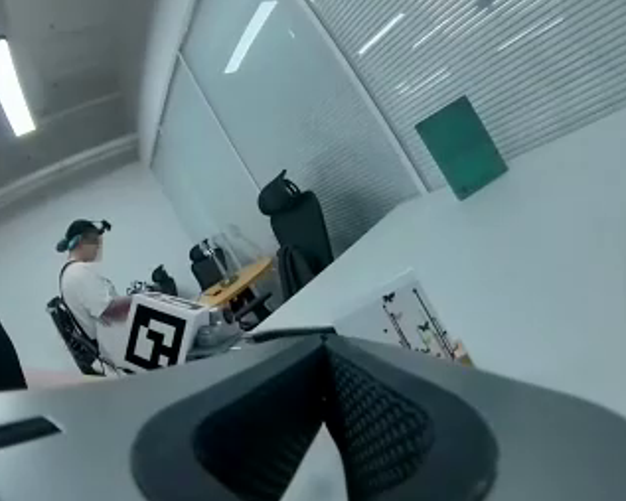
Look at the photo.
Which is nearer to us in this shot, point (95, 200) or point (149, 81)?

point (149, 81)

Is point (605, 162) at less than 0.9 metres from the camera?

Yep

how far point (605, 162) from point (95, 200)
(in meters)

4.64

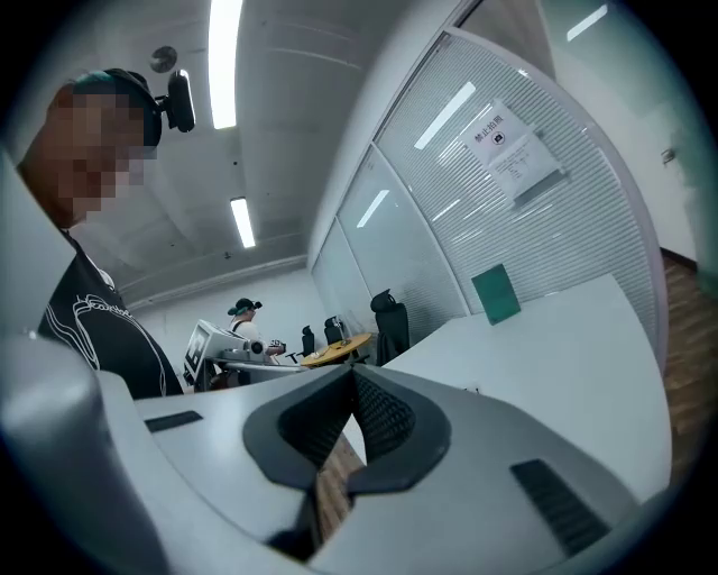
Which is nearer to us in this shot, point (424, 175) or point (493, 262)?

point (493, 262)

Is point (352, 204) at less than 4 metres from the camera?

Yep

how far point (493, 262) from point (396, 157)
(in meters)

1.10

